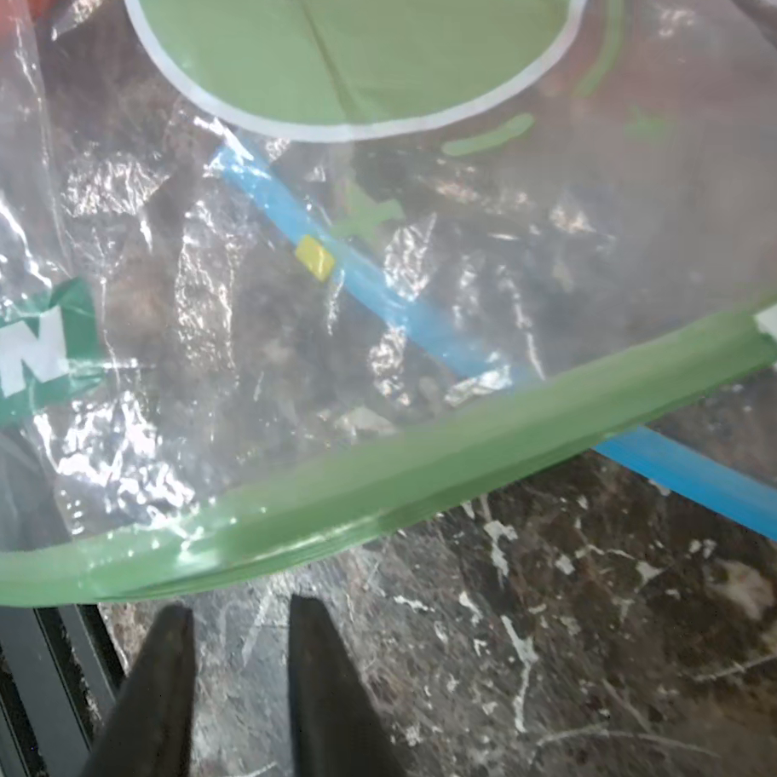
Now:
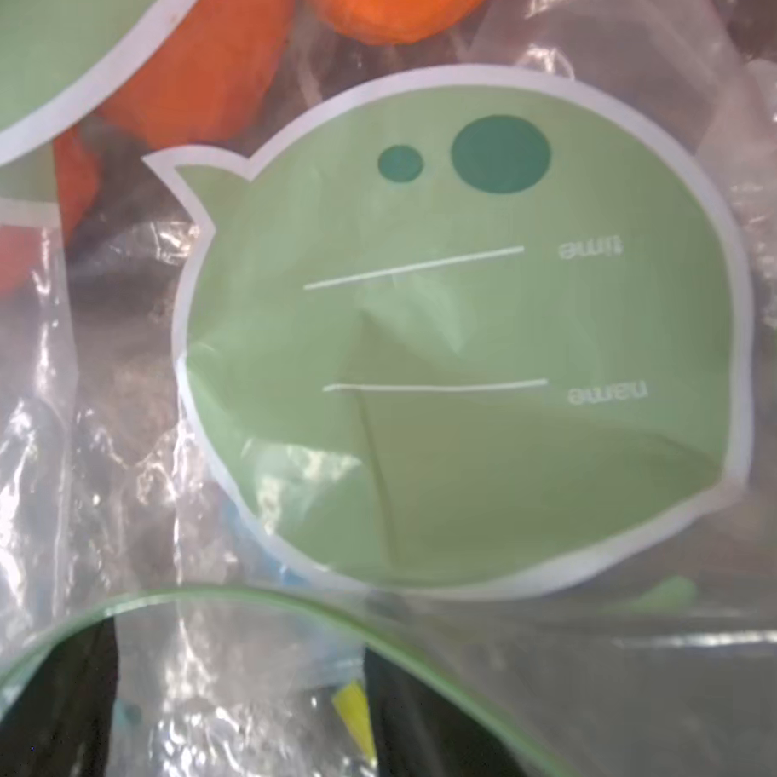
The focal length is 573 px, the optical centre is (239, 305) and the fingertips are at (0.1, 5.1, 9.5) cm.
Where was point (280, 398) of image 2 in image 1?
[229, 4]
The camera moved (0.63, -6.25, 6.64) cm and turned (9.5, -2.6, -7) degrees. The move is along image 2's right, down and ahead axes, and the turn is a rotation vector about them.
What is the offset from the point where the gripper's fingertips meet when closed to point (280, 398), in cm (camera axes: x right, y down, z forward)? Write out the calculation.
Match in image 1: (229, 4)
Lens distortion: small, but non-square pixels can throw off triangulation
Depth ≈ 10.1 cm
Right of the camera = (x − centre x) × depth ÷ focal length = (280 − 239) × 10.1 ÷ 573 = 0.7 cm
Down from the camera = (y − centre y) × depth ÷ focal length = (398 − 305) × 10.1 ÷ 573 = 1.6 cm
Offset = (right, down, depth) − fingertips = (0.7, 1.6, 10.1) − (0.1, 5.1, 9.5) = (0.6, -3.5, 0.6) cm
Is that point where the fingertips would close? no
